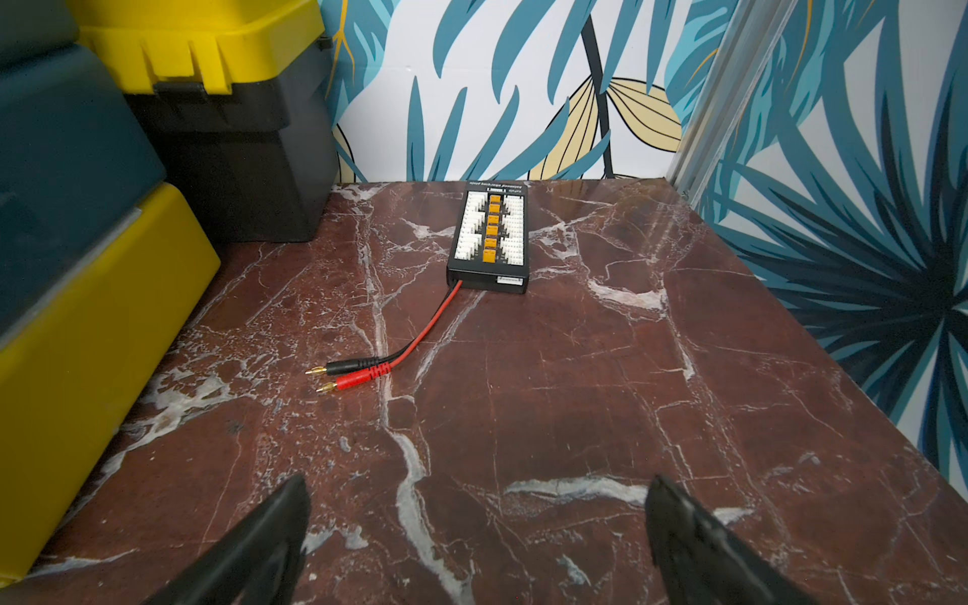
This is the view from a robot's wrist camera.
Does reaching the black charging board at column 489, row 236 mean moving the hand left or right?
Right
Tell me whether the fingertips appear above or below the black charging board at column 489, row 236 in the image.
Below
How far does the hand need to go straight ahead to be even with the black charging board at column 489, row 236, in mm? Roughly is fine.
Approx. 233 millimetres
